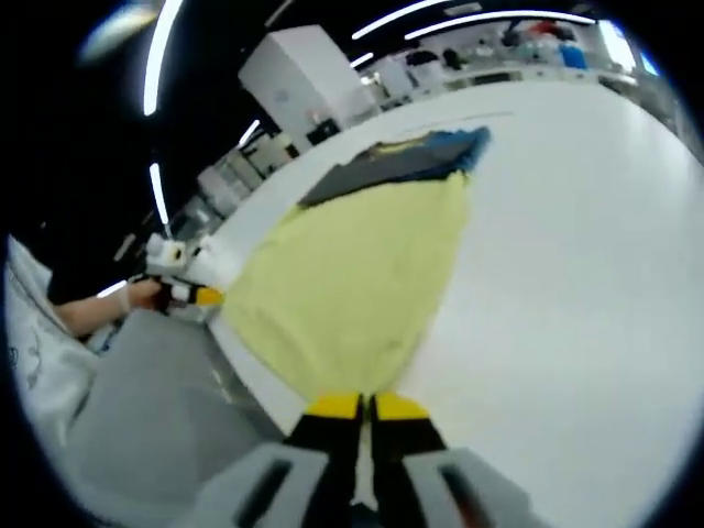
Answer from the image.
Can you tell how far the garment at 342,279 is from the camera (cm)? Roughly is fine. Tell me briefly.
=> Close to 21 cm.
Give me the range from the camera to the template at 402,160. Answer in cm. Roughly is fine. Tell me briefly.
=> Depth: 32 cm.
Need depth of pixel 292,171 from the camera. Answer in cm. Roughly is fine. Tell me briefly.
=> Estimated at 105 cm.
Which object has the greater depth, pixel 556,345 or pixel 524,149? Tell me briefly.
=> It would be pixel 524,149.
Measure the straight-line distance from the template at 402,160 to the garment at 342,279. Answer in cm. Roughly is fine. Tell me briefly.
=> Close to 23 cm.
I want to know how far pixel 487,174 is from the camera. Answer in cm. Roughly is fine. Tell me briefly.
=> Roughly 20 cm from the viewpoint.
Along the viewing direction, how far away is pixel 504,198 (cm)? Roughly is fine. Tell me briefly.
=> Its depth is about 16 cm.
Which has the larger depth value, pixel 409,253 or pixel 466,249? Tell me briefly.
=> Pixel 409,253 is deeper.
